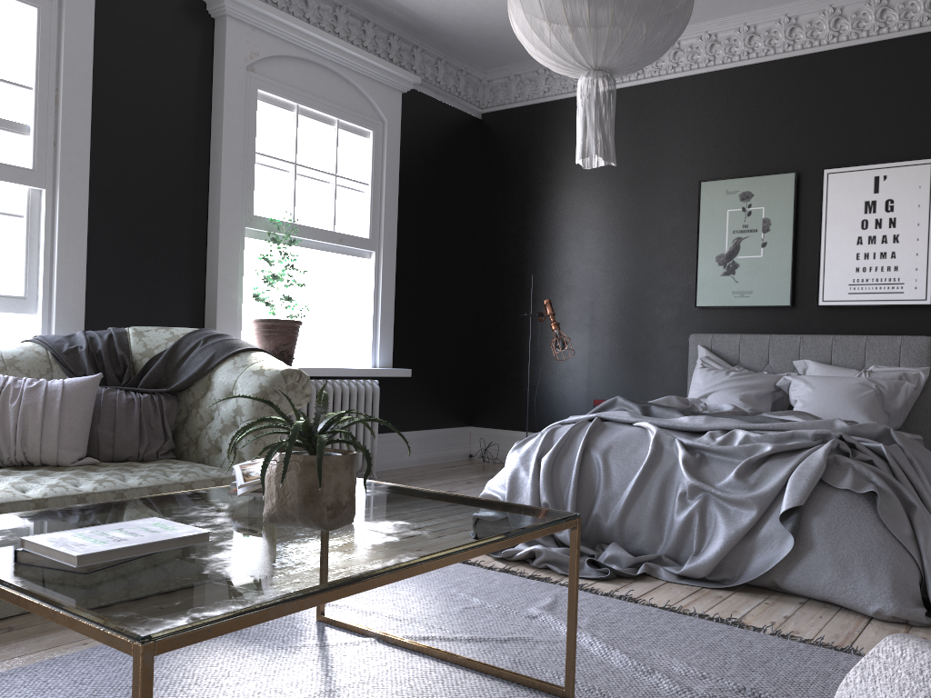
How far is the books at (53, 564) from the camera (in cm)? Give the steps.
Opposite edges: (16, 549), (144, 557)
Actual span ~ 27.8 cm
Apparent span = sqrt((144 - 16)**2 + (557 - 549)**2) = 128 px
Focal length ~ 810 px
Distance from the camera = focal length * actual span / apparent span = 810 * 27.8 / 128 = 175.9 cm
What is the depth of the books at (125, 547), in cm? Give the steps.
Opposite edges: (22, 560), (209, 531)
Actual span ~ 40.2 cm
Apparent span = sqrt((209 - 22)**2 + (560 - 531)**2) = 189 px
Distance from the camera = focal length * actual span / apparent span = 810 * 40.2 / 189 = 172.3 cm
